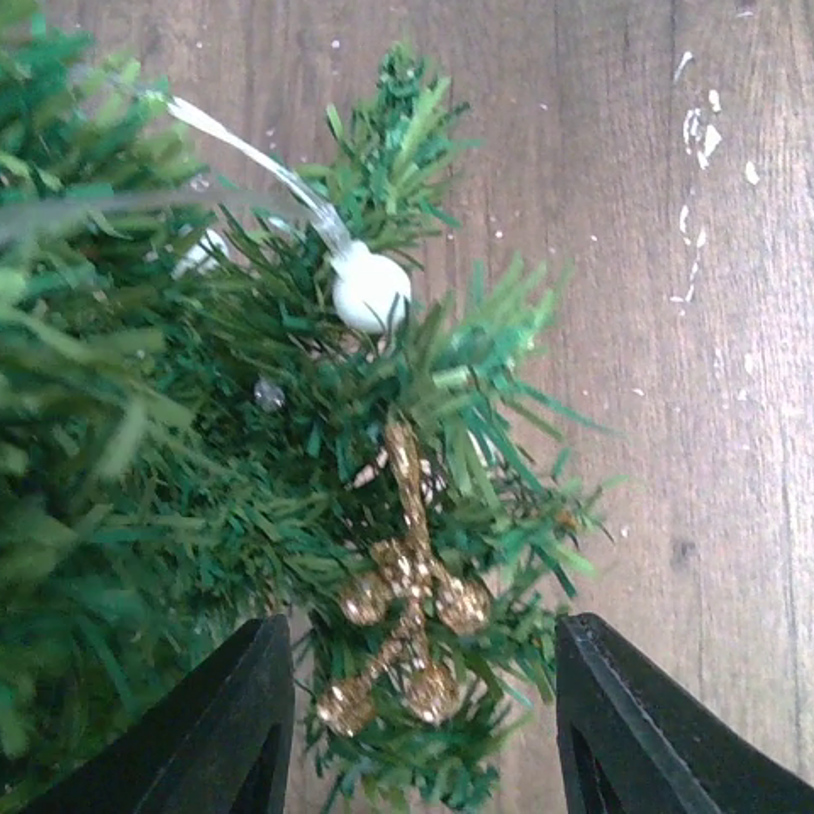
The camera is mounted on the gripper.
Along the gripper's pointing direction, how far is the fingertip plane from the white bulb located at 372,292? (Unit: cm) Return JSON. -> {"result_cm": 5.5}
